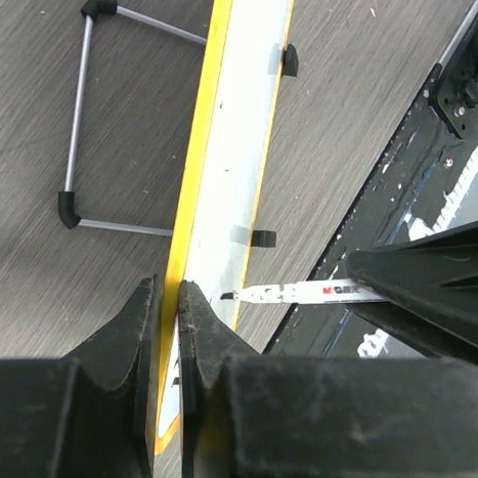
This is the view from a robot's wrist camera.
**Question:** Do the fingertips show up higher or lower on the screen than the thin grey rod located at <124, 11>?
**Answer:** The fingertips are lower in the photo.

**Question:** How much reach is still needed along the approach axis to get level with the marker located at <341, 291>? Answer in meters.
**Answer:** Still 0.021 m.

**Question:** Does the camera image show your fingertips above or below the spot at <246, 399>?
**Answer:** In the camera image, the fingertips are above the spot at <246, 399>.

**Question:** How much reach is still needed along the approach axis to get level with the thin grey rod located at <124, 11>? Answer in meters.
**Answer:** Still 0.236 m.

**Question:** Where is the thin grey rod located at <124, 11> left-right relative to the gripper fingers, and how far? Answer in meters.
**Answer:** Something like 0.032 m left.

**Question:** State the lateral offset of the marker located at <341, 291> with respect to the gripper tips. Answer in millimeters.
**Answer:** I'd say 74 mm right.

